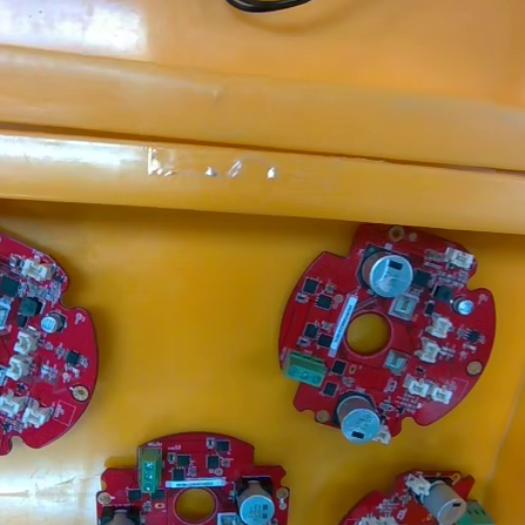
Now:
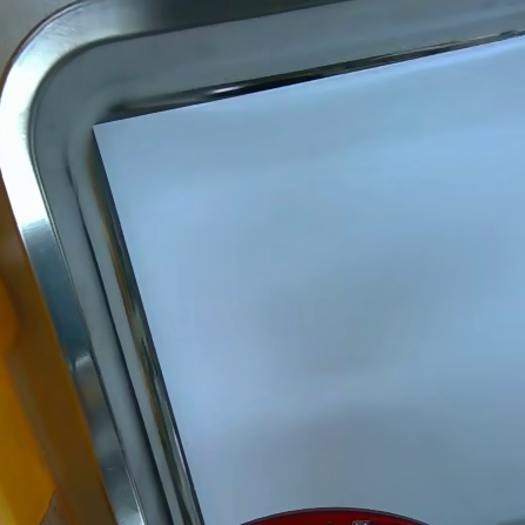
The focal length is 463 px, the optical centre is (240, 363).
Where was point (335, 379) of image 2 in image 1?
out of view
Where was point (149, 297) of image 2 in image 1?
out of view
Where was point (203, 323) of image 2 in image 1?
out of view
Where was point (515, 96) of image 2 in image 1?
out of view
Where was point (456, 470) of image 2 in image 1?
out of view
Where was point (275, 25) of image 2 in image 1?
out of view
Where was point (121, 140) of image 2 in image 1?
out of view
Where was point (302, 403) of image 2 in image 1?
out of view
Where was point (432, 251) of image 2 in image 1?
out of view
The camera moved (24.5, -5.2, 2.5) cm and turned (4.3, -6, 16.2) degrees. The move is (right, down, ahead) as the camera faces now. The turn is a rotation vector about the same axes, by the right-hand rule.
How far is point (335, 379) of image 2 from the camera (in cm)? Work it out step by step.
Same point in image 1: out of view, so can't triangulate
Depth ≈ 18.8 cm
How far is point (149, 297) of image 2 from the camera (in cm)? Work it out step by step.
Same point in image 1: out of view, so can't triangulate
Depth ≈ 17.1 cm
